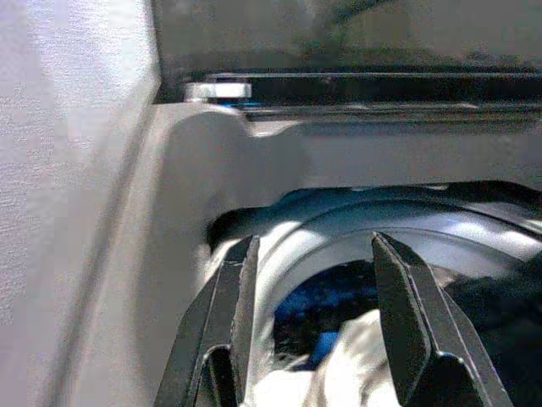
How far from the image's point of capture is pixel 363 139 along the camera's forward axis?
0.916 feet

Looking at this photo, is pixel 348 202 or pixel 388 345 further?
pixel 348 202

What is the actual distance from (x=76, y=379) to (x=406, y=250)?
0.301ft

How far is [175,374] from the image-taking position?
0.206 ft

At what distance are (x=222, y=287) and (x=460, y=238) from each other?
0.43 m

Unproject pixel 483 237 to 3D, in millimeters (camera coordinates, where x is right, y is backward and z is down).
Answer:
(259, -424, 43)

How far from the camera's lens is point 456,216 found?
0.42 metres

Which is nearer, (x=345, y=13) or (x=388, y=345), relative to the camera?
(x=388, y=345)

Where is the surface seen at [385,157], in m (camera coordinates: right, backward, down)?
(0.095, -0.293, -0.039)

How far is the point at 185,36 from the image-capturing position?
23.3 centimetres

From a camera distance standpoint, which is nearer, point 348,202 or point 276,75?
point 276,75

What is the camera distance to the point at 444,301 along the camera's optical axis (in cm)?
7.5

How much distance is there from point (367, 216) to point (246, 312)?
0.33 metres

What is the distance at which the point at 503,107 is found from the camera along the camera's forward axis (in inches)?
11.68

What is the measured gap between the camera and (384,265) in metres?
0.10

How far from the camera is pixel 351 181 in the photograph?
1.003ft

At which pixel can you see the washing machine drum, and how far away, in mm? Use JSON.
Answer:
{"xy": [475, 229], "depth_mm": 423}

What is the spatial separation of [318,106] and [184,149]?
0.382 feet
